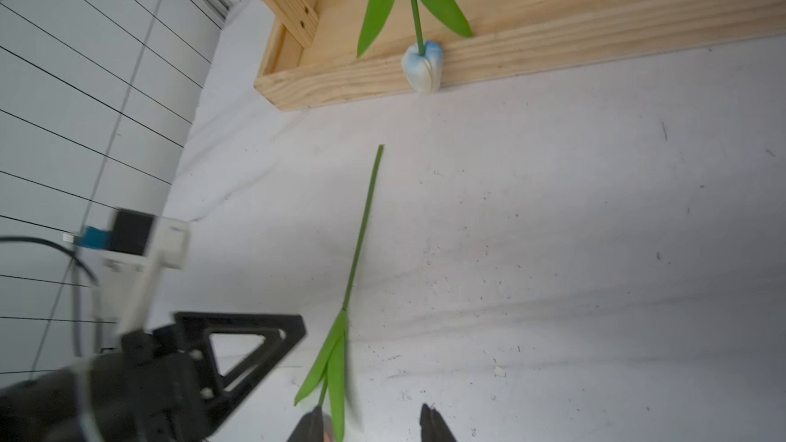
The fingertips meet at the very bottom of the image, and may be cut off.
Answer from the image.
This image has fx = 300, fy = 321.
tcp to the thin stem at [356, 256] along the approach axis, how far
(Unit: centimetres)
23.0
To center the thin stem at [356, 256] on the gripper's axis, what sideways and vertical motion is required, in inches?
left 0.7 / down 2.3
